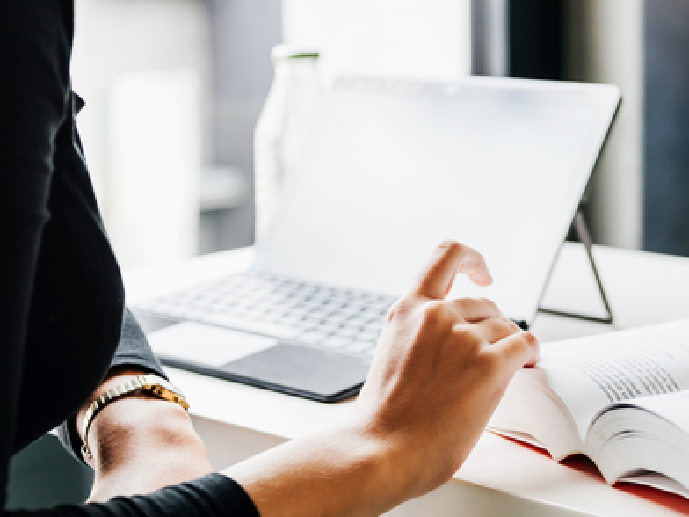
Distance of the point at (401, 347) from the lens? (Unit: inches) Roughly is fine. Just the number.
39
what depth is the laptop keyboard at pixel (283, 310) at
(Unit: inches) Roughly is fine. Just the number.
51
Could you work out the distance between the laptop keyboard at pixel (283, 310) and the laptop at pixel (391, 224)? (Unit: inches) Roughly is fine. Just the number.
4
